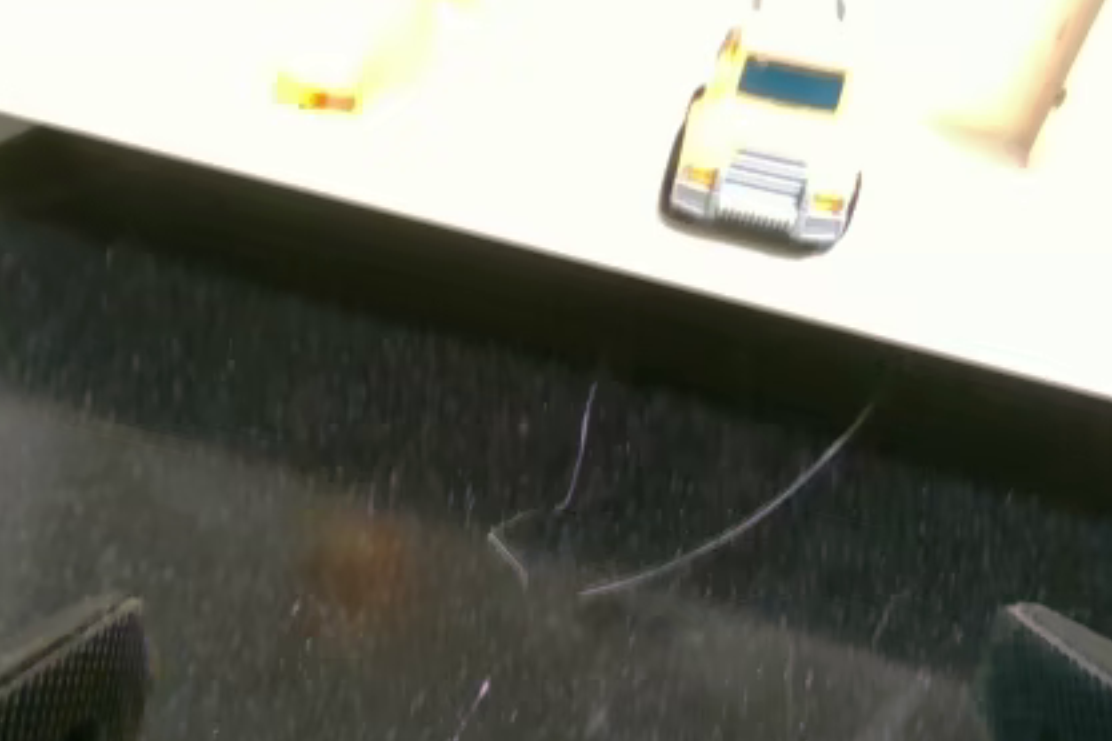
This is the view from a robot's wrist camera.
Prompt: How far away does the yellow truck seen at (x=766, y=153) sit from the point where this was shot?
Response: 0.269 metres from the camera.

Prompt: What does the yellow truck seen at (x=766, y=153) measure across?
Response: The yellow truck seen at (x=766, y=153): about 0.049 metres.

